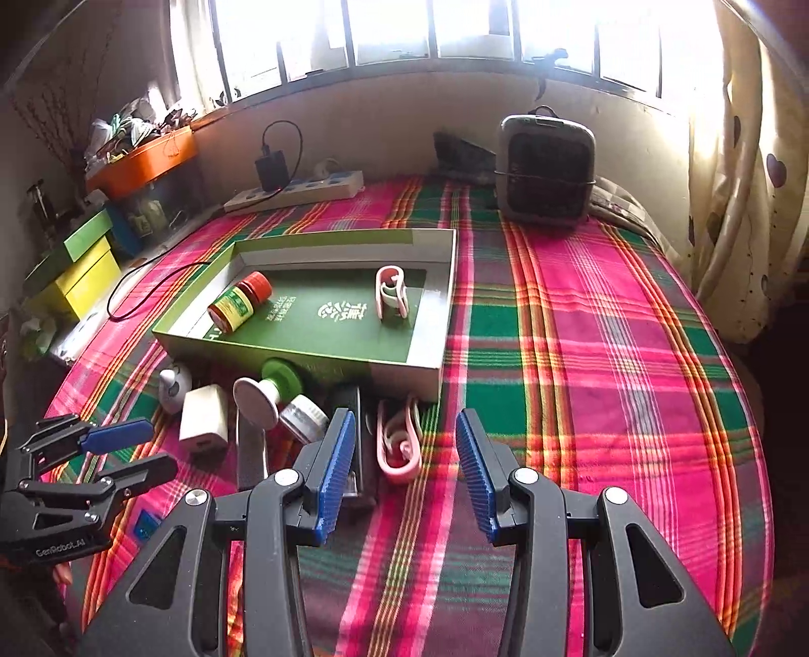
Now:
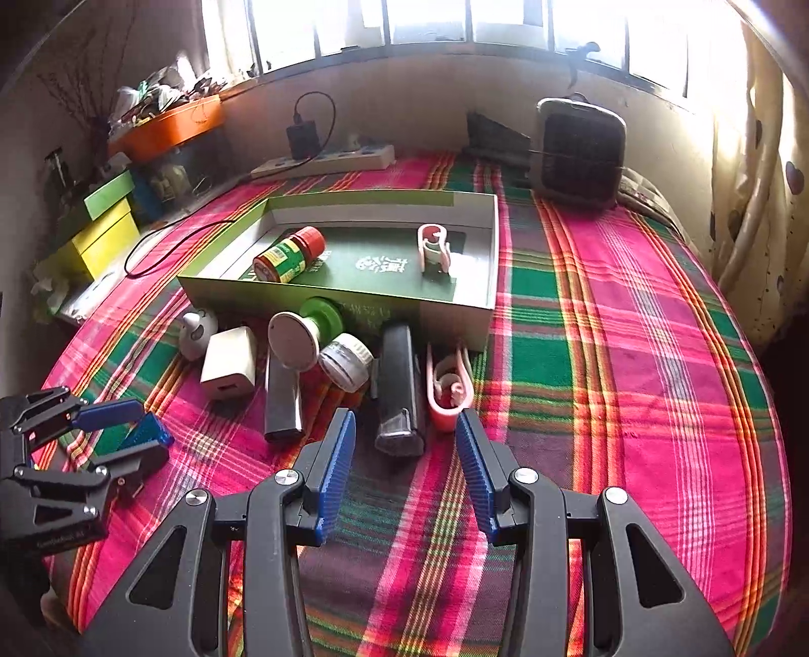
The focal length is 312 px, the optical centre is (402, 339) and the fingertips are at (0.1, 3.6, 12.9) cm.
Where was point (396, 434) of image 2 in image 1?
[346, 495]
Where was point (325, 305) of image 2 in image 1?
[284, 366]
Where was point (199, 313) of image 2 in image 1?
[174, 369]
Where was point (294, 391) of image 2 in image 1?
[261, 447]
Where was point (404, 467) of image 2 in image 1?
[361, 518]
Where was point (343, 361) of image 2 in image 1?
[299, 424]
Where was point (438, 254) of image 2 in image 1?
[395, 300]
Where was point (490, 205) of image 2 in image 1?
[449, 242]
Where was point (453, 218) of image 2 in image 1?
[413, 255]
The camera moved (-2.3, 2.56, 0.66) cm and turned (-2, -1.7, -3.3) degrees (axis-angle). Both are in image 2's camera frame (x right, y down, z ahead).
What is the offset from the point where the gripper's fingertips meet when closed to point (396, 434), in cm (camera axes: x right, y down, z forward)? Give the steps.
Match in image 1: (346, 495)
Lens distortion: too large to triangulate
Depth by eye: about 12.2 cm
Right of the camera = (x - centre x) * depth / focal length = (396 - 402) * 12.2 / 312 = -0.2 cm
Down from the camera = (y - centre y) * depth / focal length = (434 - 339) * 12.2 / 312 = 3.7 cm
Offset = (right, down, depth) - fingertips = (-0.2, 3.7, 12.2) - (0.1, 3.6, 12.9) = (-0.3, 0.1, -0.7) cm
Between the fingers? yes
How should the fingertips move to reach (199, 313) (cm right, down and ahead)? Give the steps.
Match in image 1: (174, 369)
Lens distortion: too large to triangulate
Depth by eye: about 19.2 cm
Right of the camera: about -14.8 cm
Down from the camera: about -1.9 cm
Offset = (right, down, depth) - fingertips = (-14.8, -1.9, 19.2) - (0.1, 3.6, 12.9) = (-14.9, -5.5, 6.3) cm
Between the fingers? no
